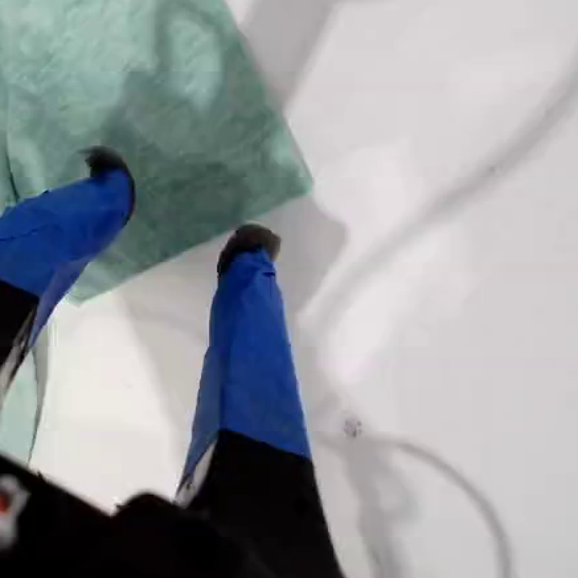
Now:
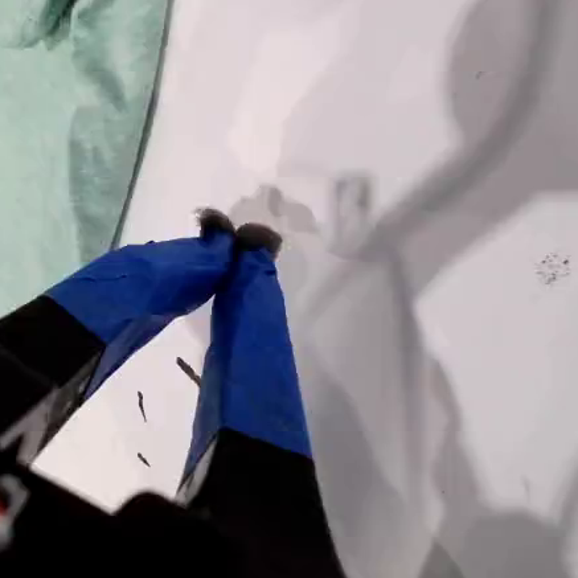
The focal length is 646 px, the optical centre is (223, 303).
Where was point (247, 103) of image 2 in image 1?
[124, 325]
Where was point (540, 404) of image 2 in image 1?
[374, 489]
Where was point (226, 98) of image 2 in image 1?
[106, 320]
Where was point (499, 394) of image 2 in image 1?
[352, 487]
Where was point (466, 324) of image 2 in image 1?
[319, 452]
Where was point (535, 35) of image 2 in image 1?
[297, 304]
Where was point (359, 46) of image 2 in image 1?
[192, 299]
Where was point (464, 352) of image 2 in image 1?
[325, 466]
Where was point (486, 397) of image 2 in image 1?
[345, 489]
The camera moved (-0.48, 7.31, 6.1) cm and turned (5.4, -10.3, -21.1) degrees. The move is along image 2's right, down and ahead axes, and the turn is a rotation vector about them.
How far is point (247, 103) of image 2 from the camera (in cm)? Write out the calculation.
Same point in image 1: (124, 325)
Lens distortion: small
With the camera's turn undone = (124, 325) rotated by (-5.4, 10.3, 21.1) degrees = (226, 369)
Shift in y = 369 - 103 = 266 px
Pixels from centre = 369 - 303 = 66 px
Depth = (focal length * move down - pixels from centre * move ahead) / shift = (646 * 7.31 - 66 * 6.1) / 266 = (4722.26 - 402.6) / 266 = 4319.66 / 266 = 16.2 cm
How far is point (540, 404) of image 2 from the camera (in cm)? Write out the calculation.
Same point in image 1: (374, 489)
Lens distortion: small
With the camera's turn undone = (374, 489) rotated by (-5.4, 10.3, 21.1) degrees = (411, 636)
Shift in y = 636 - 404 = 232 px
Pixels from centre = 636 - 303 = 333 px
Depth = (focal length * move down - pixels from centre * move ahead) / shift = (646 * 7.31 - 333 * 6.1) / 232 = (4722.26 - 2031.3) / 232 = 2690.96 / 232 = 11.6 cm
